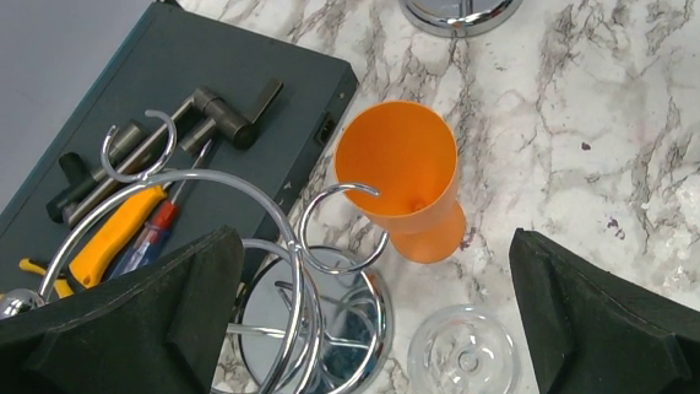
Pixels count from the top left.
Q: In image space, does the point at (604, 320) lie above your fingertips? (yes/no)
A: no
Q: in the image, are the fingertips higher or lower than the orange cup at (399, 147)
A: lower
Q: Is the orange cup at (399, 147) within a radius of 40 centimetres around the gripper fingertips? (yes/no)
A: yes
